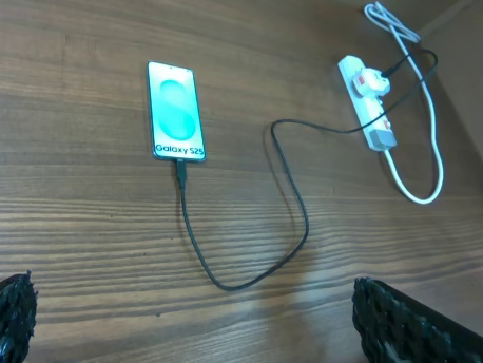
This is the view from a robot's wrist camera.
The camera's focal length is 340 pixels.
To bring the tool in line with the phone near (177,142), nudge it left.
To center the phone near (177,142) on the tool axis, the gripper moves 0.029 m to the left and 0.081 m down.
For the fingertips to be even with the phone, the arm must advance 0.331 m.
